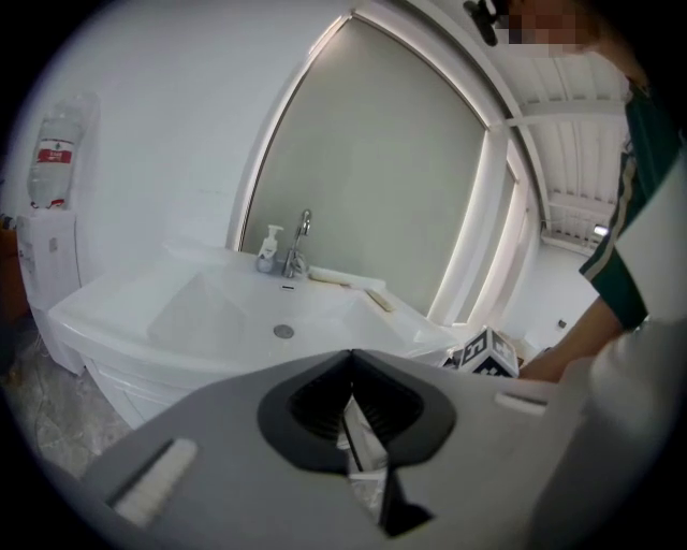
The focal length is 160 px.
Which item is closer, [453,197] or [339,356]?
[339,356]

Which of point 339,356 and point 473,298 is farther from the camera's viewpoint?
point 473,298

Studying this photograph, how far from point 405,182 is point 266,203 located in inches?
31.05

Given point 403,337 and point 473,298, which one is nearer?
point 403,337

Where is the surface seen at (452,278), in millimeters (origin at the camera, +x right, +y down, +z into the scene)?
(944, 35, 1290)

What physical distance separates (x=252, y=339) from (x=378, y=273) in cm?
79.6

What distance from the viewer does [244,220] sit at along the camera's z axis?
64.6 cm

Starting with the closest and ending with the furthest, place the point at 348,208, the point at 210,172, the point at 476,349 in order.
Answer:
the point at 476,349 < the point at 210,172 < the point at 348,208

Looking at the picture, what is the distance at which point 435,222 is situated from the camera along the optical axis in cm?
107.3

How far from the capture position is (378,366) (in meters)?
0.074

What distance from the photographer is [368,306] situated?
2.039 ft

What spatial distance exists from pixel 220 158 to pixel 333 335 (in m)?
0.762

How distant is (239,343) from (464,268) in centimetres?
156.9

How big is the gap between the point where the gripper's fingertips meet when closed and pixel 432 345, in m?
0.416

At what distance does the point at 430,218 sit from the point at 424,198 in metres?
0.158

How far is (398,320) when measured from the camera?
565 mm

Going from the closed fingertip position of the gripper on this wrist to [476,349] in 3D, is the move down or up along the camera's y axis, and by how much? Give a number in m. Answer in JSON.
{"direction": "down", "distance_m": 0.064}

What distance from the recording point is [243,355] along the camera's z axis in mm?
358

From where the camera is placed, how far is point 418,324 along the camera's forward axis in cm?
56.4

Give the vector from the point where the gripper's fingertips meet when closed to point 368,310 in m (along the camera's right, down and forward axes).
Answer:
(0.077, 0.085, 0.493)

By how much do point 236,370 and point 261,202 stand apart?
2.300ft

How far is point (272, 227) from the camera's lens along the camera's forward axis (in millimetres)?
506

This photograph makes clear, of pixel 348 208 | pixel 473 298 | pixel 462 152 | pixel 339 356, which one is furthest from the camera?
pixel 473 298

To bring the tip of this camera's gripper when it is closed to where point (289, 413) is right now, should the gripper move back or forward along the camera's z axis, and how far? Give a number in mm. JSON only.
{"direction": "back", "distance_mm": 67}

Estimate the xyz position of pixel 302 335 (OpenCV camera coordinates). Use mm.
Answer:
(-151, 208, 522)

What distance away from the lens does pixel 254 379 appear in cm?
6.0

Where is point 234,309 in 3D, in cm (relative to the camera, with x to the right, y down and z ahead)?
(-36.8, 11.6, 46.6)
